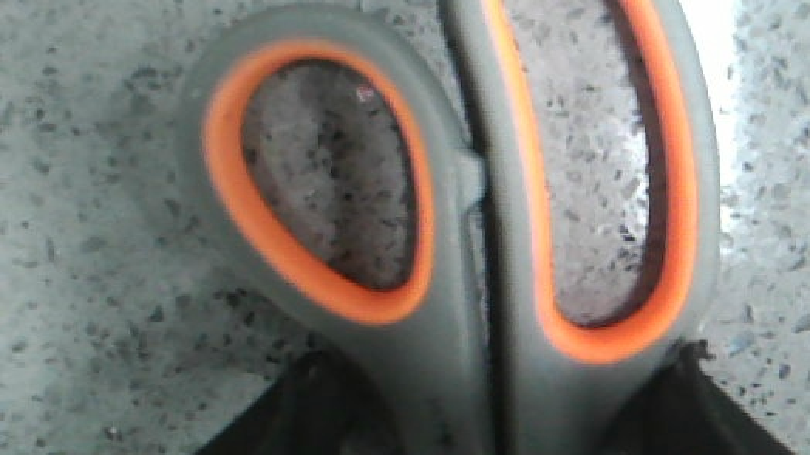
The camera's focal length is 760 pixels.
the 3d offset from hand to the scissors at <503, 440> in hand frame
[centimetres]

right by 0.2 cm; down by 0.5 cm; back by 0.1 cm

